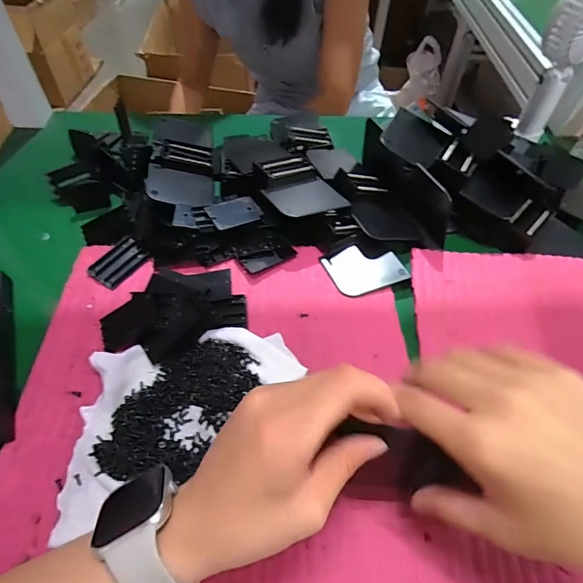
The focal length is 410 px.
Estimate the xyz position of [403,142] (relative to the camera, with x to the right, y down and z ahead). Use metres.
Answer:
(0.116, -0.154, 0.424)

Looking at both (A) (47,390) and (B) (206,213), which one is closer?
(A) (47,390)

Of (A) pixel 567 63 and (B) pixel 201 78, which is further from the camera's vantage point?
(B) pixel 201 78

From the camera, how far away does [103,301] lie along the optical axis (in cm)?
38.1

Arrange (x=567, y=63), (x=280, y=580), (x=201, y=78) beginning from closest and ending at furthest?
(x=280, y=580) → (x=567, y=63) → (x=201, y=78)

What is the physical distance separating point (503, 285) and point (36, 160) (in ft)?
1.90

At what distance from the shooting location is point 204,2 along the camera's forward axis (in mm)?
703

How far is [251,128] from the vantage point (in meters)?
0.56

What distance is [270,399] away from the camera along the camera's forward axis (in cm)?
19.8

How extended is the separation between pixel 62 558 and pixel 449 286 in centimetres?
36.5

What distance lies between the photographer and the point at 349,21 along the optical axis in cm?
68.0

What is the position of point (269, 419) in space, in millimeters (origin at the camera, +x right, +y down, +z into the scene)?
(-10, 59, 190)

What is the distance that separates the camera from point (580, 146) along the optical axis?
581 millimetres

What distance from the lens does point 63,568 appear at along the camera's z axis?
216 millimetres

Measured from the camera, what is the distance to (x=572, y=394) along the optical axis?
20.0 cm

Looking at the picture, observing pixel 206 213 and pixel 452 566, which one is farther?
pixel 206 213

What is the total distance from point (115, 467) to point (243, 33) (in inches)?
29.21

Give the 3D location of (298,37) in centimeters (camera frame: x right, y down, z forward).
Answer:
(1.3, -45.1, 72.8)

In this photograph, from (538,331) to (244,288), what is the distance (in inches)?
10.88

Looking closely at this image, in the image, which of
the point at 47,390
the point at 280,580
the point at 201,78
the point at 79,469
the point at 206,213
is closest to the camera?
the point at 280,580

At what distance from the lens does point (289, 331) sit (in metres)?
0.37

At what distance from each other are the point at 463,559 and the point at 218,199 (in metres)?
0.40

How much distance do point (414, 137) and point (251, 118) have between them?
23.7 centimetres
